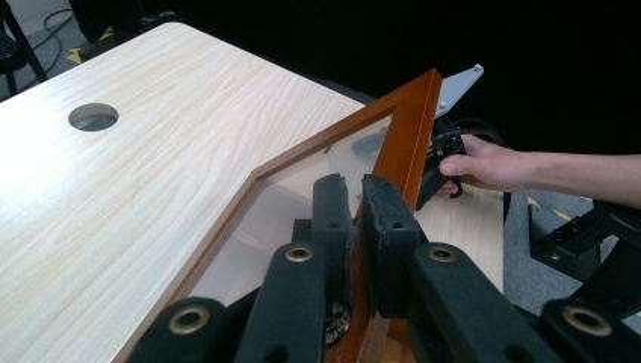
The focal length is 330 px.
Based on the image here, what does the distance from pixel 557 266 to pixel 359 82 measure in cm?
126.8

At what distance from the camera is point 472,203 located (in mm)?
456

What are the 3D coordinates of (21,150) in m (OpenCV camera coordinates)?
(-0.308, -0.032, 0.336)

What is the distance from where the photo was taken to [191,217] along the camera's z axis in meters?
0.337

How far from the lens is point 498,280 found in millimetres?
384

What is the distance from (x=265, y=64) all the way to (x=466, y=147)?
341mm

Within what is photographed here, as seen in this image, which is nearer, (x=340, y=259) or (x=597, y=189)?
(x=340, y=259)

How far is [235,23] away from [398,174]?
0.793 meters

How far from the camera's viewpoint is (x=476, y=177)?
1.199 ft

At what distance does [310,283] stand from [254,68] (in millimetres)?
513

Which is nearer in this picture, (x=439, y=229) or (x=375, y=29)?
(x=439, y=229)

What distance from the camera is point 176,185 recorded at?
0.355m

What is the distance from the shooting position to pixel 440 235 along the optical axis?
1.326 feet

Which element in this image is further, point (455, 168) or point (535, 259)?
point (535, 259)

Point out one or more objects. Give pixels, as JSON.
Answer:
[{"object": "clear pane", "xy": [303, 182]}]

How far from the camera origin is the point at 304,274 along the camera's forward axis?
0.066 meters

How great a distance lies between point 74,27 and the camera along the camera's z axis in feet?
5.345

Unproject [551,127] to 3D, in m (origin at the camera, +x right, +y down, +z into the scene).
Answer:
(0.441, -0.103, 0.623)
